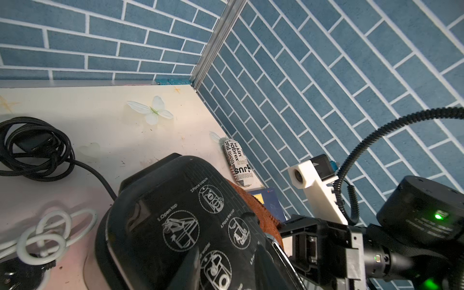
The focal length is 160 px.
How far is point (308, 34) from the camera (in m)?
0.420
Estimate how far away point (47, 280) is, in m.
0.200
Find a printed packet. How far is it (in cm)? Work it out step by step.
Pixel: (238, 163)
Endpoints: (227, 139), (248, 186)
Size in pixels = sqrt((248 - 227)**2 + (186 - 139)**2) = 51 px
Physical size ~ 15.6 cm
Distance = focal length * physical size / size in pixels = 160 * 15.6 / 51 = 48.9 cm
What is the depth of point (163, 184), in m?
0.112
